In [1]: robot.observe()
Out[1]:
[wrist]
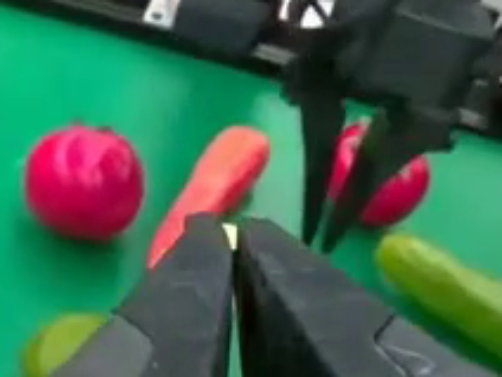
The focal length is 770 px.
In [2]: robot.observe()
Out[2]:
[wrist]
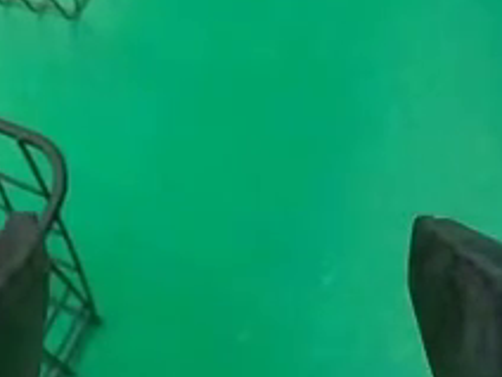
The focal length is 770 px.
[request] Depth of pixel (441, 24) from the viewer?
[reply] 39.6 cm.
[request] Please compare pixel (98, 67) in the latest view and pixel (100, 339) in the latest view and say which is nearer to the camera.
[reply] Pixel (100, 339) in the latest view.
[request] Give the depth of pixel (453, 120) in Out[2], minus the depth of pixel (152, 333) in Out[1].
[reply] 30.0 cm.
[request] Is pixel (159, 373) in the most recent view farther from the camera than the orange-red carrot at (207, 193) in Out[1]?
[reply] No.
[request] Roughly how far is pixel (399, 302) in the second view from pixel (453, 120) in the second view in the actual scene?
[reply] 9.3 cm.
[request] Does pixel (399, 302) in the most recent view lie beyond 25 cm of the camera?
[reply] Yes.
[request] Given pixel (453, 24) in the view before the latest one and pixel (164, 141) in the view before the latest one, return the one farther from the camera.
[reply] Pixel (164, 141) in the view before the latest one.
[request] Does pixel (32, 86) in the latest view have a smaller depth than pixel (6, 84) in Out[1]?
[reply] Yes.
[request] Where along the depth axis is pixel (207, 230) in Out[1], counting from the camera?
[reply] 10.0 cm.
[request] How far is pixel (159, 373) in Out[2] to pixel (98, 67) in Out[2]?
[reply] 17.3 cm.
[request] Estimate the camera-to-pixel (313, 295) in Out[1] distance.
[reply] 8.2 cm.
